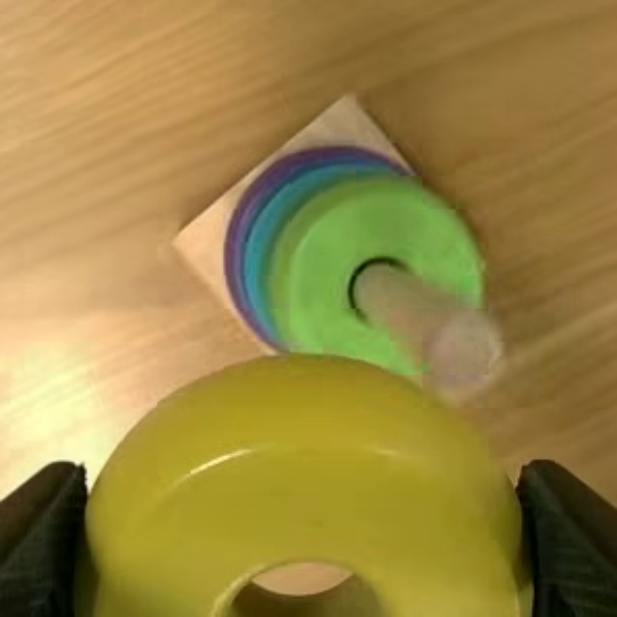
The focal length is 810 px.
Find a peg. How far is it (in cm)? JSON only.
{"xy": [454, 342], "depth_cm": 13.0}
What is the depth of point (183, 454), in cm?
7.9
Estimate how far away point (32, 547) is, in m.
0.069
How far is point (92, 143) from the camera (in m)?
0.303
